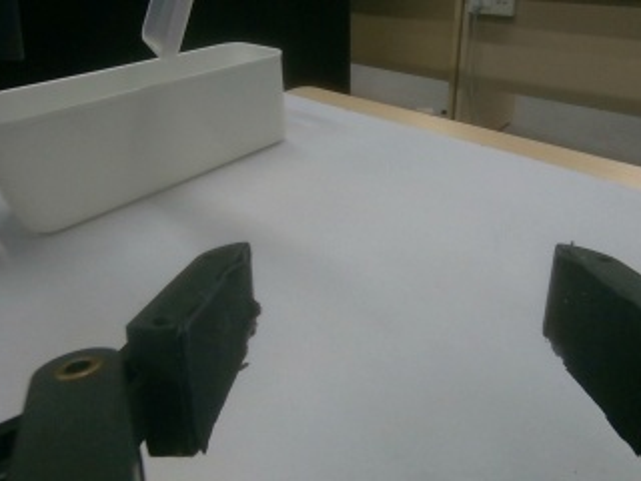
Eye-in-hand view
- sensor-to-bin located at (135, 121) distance: 377 mm
- pixel (367, 365) depth estimate: 237 mm
- true distance pixel (571, 425) to the bin located at (135, 121): 377 mm
- camera range to pixel (463, 201): 366 mm
